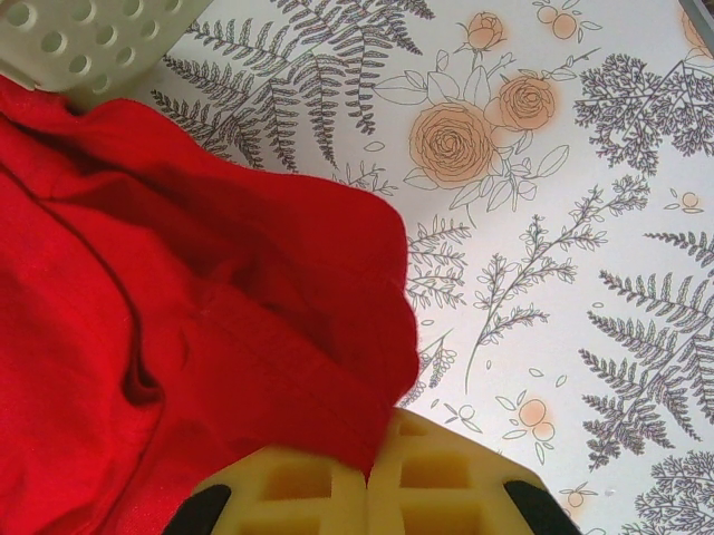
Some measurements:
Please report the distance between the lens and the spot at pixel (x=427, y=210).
~20.0 cm.
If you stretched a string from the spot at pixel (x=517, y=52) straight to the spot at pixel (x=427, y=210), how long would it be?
~8.8 cm.
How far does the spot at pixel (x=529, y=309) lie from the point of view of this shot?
~19.9 cm.
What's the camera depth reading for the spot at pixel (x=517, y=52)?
~20.6 cm.
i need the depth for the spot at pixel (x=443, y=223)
~20.0 cm.
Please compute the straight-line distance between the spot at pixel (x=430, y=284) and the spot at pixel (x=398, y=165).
~5.7 cm.
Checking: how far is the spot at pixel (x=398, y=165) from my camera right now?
~20.1 cm.
